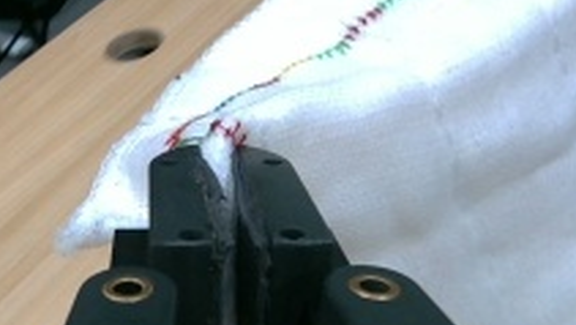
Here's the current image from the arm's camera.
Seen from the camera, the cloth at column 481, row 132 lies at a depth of 149 mm.
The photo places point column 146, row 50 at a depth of 496 mm.
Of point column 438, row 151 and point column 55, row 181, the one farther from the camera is point column 55, row 181.
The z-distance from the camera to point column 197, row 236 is 83 mm.
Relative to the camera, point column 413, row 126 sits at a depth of 136 mm.
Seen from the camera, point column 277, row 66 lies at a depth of 136 mm.
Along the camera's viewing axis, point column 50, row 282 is 314 mm out.
